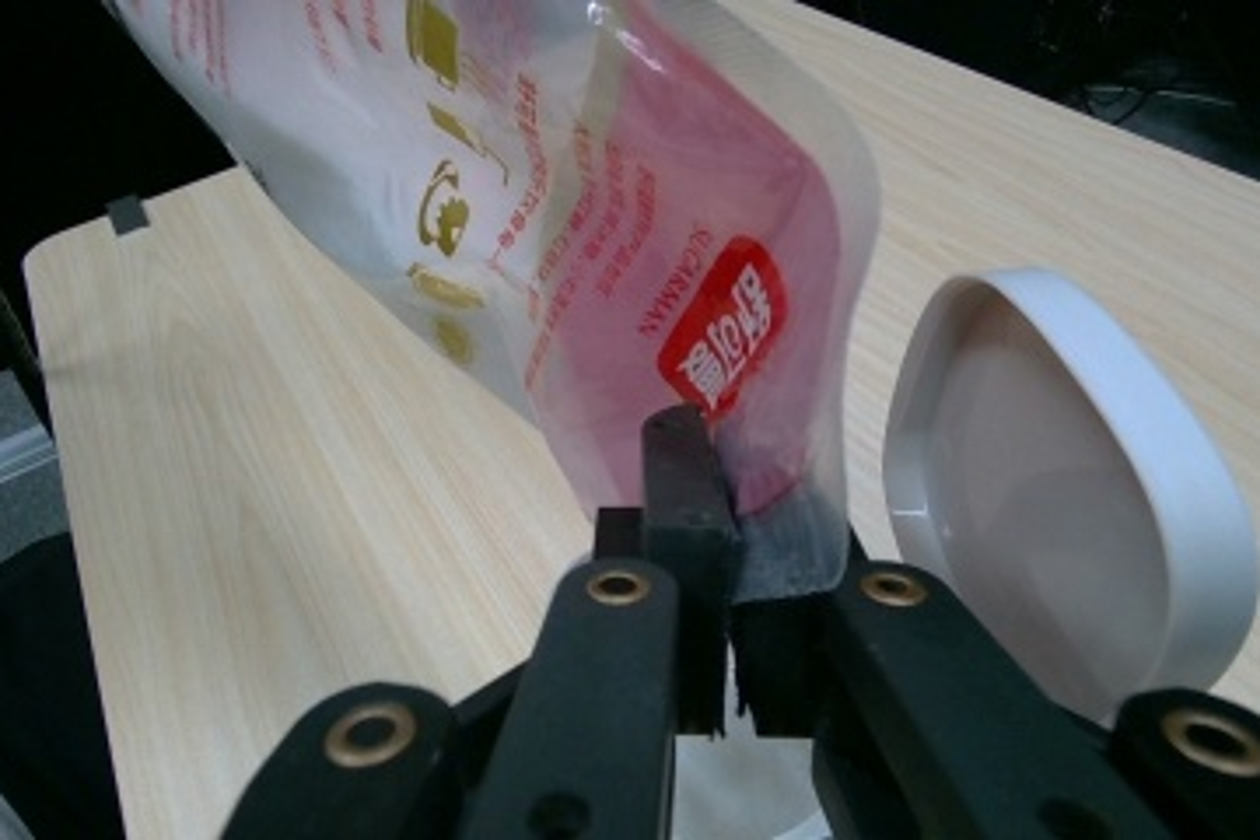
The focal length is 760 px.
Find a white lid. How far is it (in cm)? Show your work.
Pixel: (1062, 498)
Edge pixels: (910, 341), (1229, 660)
Size in the image = √((1229 - 910)² + (660 - 341)²) = 451 px
Actual size ≈ 7.5 cm
Distance = focal length × actual size / size in the image = 760 × 7.5 / 451 = 12.6 cm
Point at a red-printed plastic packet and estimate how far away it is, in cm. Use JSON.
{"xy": [561, 274], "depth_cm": 14.1}
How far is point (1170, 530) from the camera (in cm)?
8.9
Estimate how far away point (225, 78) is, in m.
0.164
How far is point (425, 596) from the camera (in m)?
0.294
